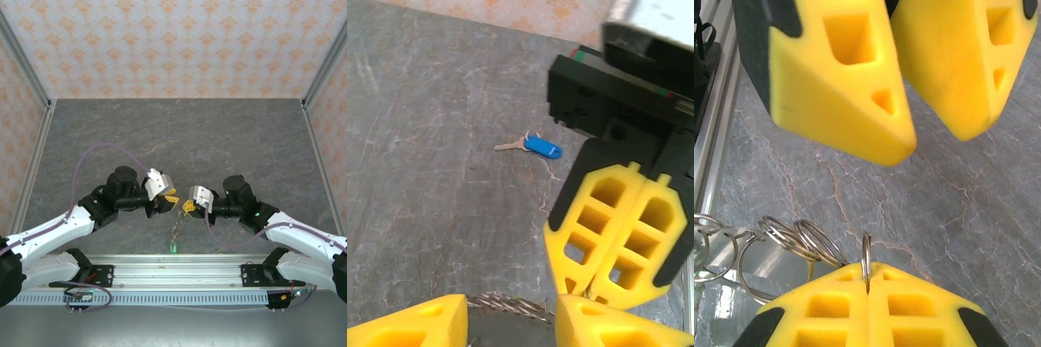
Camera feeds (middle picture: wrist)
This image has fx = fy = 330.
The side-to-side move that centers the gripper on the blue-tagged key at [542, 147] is 4 centimeters to the right.
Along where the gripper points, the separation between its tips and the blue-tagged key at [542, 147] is 31 centimeters.
